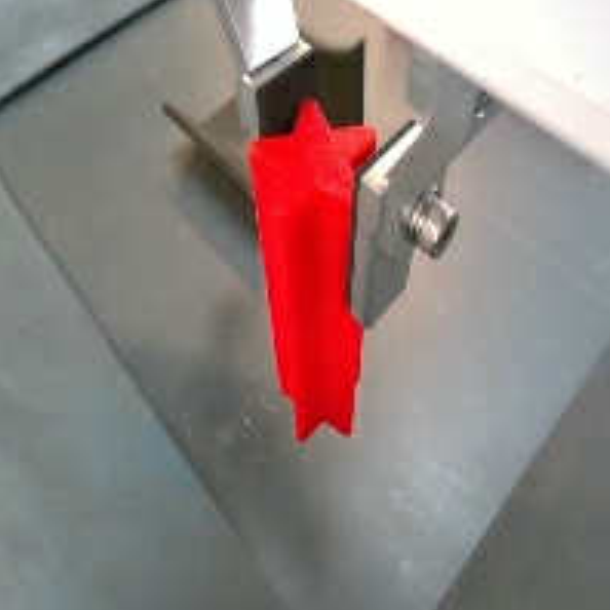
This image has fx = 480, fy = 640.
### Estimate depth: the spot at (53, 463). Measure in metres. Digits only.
0.226

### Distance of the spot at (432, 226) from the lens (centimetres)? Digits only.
10.8

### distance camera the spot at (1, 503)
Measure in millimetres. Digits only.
198

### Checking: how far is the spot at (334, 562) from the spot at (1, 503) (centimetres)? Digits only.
15.9

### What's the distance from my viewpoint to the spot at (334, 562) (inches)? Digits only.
9.9

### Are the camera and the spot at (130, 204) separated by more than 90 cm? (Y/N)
N

